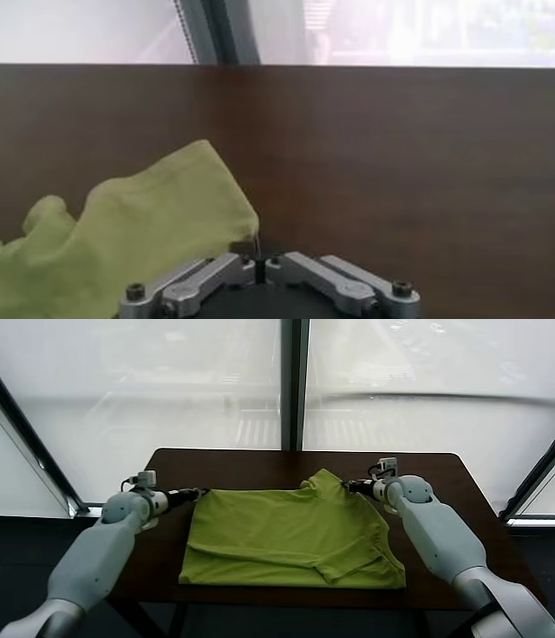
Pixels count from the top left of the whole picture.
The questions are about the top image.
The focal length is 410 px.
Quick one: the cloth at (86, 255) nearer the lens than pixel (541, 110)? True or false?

True.

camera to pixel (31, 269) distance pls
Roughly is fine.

The camera is 25 cm from pixel (31, 269).

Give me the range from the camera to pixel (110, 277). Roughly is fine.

Its depth is about 24 cm.

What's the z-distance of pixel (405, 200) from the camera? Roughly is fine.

Approximately 26 cm.

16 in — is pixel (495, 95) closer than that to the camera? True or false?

True.

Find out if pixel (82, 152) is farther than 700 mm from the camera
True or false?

False.

